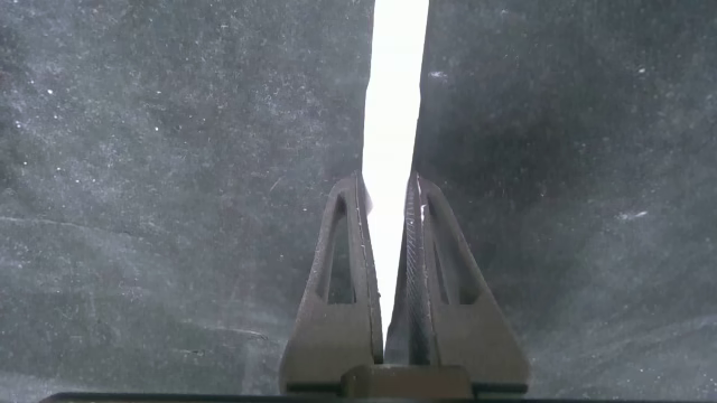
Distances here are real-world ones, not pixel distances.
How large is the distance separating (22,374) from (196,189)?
0.486 ft

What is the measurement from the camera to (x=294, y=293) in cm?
14.9

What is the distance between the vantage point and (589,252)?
0.137 metres

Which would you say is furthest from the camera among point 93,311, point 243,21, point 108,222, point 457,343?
point 93,311

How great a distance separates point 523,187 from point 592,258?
0.046 meters

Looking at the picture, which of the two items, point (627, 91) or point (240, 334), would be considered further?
point (240, 334)

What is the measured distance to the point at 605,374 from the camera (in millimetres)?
167

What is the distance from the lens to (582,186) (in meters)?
0.122

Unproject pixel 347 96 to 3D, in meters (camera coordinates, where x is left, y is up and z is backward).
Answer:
(0.002, 0.032, -0.107)

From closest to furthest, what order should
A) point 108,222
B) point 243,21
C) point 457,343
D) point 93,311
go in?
point 457,343, point 243,21, point 108,222, point 93,311

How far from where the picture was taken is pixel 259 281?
0.145 m

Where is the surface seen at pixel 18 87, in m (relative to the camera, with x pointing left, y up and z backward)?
(0.098, 0.034, -0.104)

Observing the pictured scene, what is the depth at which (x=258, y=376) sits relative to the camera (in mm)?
178

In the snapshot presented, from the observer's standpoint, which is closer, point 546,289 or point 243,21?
point 243,21

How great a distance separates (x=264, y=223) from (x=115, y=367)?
118 mm

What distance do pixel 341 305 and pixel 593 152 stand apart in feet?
0.312

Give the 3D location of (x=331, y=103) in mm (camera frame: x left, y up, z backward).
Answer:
(7, 30, -108)

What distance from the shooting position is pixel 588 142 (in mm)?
114

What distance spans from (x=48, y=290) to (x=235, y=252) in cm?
8.2

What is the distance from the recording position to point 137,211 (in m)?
0.127

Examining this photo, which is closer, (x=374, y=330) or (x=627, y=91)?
(x=374, y=330)

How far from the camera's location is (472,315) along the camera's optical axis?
80mm

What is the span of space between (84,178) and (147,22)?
0.192ft
